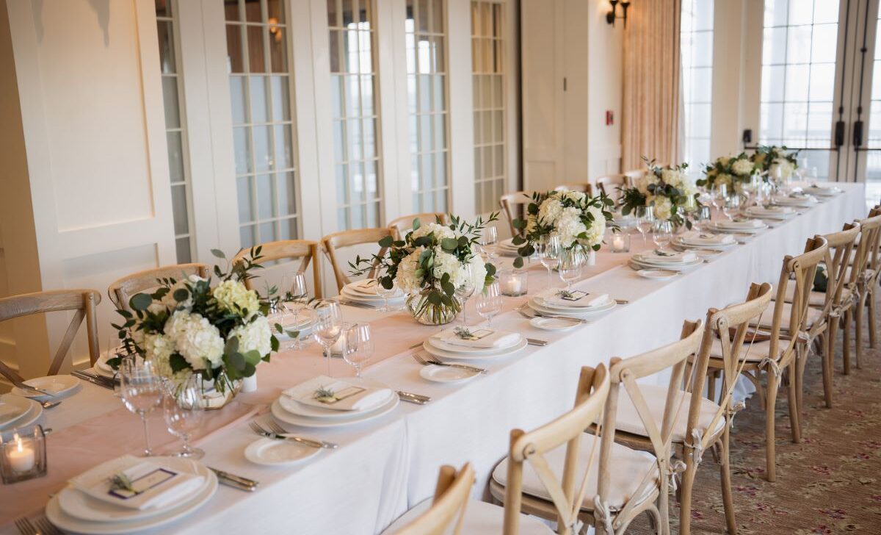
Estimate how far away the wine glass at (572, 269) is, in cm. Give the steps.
Edge pixels: (583, 248), (565, 289)
True size ≈ 17.9 cm
Size in pixels = √((583 − 565)² + (289 − 248)²) = 45 px
Focal length ≈ 830 px
Depth = focal length × true size / size in pixels = 830 × 17.9 / 45 = 330.2 cm
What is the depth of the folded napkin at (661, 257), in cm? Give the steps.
Edge pixels: (632, 257), (698, 258)
True size ≈ 31.2 cm
Size in pixels = √((698 − 632)² + (258 − 257)²) = 66 px
Depth = focal length × true size / size in pixels = 830 × 31.2 / 66 = 392.4 cm
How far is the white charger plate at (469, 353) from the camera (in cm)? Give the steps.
Edge pixels: (422, 347), (527, 345)
True size ≈ 32.3 cm
Size in pixels = √((527 − 422)² + (347 − 345)²) = 105 px
Depth = focal length × true size / size in pixels = 830 × 32.3 / 105 = 255.3 cm
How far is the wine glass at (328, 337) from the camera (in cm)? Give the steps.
Edge pixels: (328, 299), (328, 376)
True size ≈ 22.4 cm
Size in pixels = 376 − 299 = 77 px
Depth = focal length × true size / size in pixels = 830 × 22.4 / 77 = 241.5 cm
